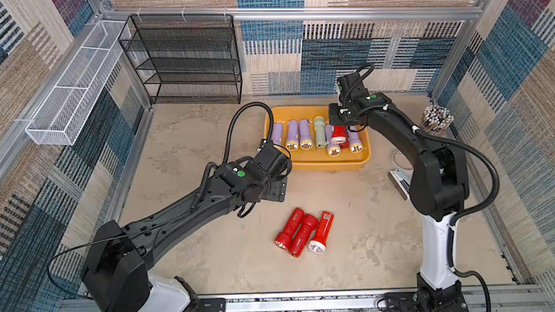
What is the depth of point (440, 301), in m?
0.648
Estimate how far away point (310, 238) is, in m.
0.850
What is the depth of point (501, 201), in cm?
90.4
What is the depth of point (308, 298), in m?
0.787
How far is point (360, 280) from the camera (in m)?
0.798
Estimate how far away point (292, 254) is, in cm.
82.2
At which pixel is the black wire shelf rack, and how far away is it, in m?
(181, 58), 1.116 m
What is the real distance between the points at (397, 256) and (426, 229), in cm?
27.0
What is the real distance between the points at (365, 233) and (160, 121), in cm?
85.0
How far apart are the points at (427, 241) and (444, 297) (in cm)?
13.5
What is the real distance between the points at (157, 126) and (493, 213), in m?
1.187
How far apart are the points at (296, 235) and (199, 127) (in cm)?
54.9
